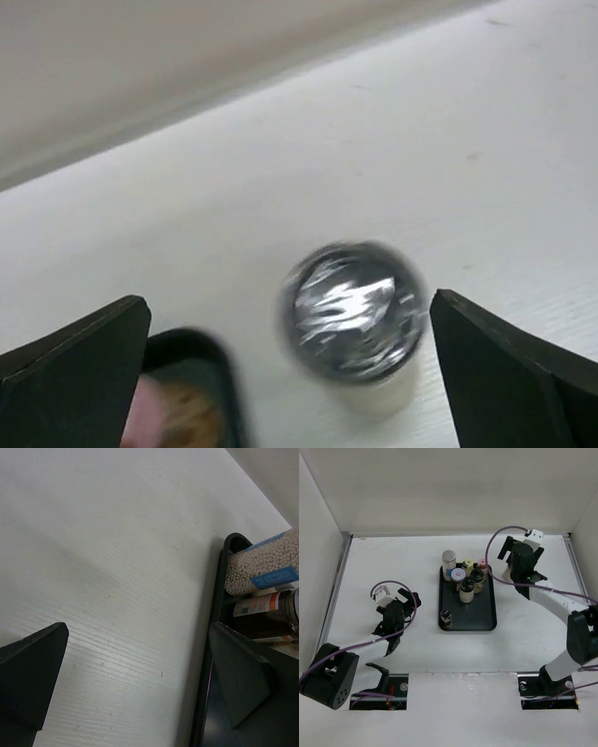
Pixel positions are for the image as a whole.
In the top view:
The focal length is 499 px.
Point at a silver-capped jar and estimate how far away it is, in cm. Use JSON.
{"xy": [353, 312], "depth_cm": 20.8}
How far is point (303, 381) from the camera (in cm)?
33.3
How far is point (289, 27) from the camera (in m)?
0.425
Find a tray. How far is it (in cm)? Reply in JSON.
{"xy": [221, 438], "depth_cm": 32.4}
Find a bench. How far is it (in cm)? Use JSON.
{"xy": [529, 123], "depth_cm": 38.4}
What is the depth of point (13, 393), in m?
0.081
